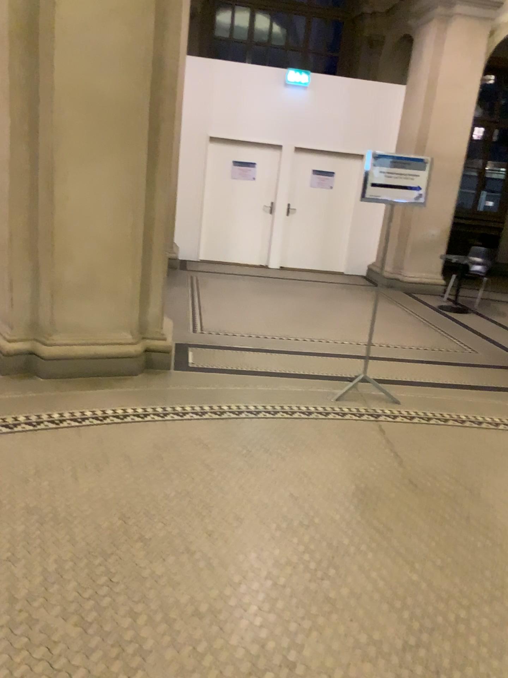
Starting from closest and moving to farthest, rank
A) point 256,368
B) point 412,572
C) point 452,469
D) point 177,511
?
1. point 412,572
2. point 177,511
3. point 452,469
4. point 256,368

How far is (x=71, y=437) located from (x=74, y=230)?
1425mm

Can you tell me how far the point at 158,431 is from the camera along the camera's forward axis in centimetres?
330

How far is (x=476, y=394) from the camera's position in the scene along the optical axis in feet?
14.8

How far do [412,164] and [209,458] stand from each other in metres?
2.39

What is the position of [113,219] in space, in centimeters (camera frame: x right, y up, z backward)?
(-96, 77, -384)

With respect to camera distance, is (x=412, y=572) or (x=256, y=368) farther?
(x=256, y=368)

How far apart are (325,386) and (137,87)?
2489mm

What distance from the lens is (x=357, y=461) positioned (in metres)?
3.20

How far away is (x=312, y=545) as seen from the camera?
7.92 feet

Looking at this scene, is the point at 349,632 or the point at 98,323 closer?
the point at 349,632

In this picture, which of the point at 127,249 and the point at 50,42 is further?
the point at 127,249

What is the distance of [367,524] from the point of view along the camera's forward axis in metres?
2.62

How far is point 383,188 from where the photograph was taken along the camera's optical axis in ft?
12.6

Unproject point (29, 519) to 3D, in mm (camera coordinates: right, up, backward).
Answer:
(-949, -794, -2367)

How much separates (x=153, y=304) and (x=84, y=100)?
150 cm

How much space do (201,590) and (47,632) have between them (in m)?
0.54

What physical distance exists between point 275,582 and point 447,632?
0.64 m

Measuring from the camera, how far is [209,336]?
196 inches

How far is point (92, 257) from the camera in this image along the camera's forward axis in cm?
385

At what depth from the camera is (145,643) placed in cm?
182

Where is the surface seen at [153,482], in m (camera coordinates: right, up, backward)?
(-0.49, -0.74, -2.75)

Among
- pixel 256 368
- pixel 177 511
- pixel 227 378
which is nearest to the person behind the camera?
pixel 177 511
